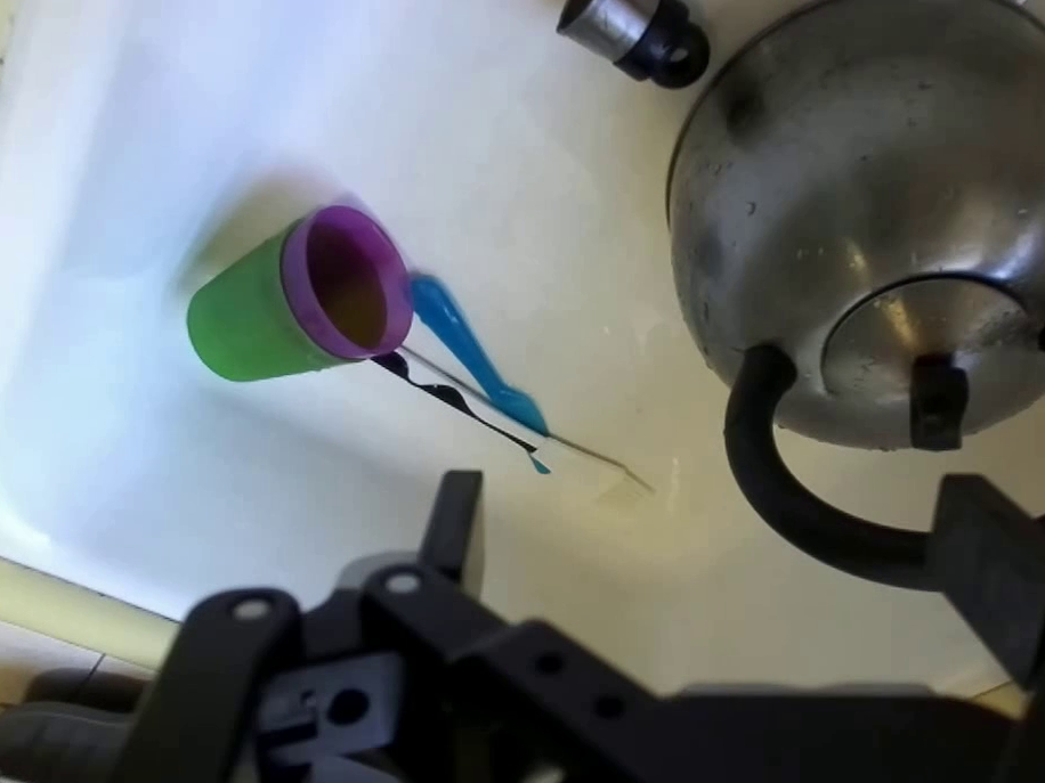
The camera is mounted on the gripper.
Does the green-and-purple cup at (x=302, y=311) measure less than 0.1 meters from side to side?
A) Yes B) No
A) Yes

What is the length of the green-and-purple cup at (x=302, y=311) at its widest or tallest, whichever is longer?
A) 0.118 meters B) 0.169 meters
A) 0.118 meters

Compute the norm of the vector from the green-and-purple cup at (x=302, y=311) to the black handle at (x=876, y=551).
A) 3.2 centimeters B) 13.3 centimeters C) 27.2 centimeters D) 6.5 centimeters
C) 27.2 centimeters

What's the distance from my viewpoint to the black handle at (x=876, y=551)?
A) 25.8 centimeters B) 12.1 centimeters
A) 25.8 centimeters

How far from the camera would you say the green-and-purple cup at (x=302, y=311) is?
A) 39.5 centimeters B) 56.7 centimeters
A) 39.5 centimeters

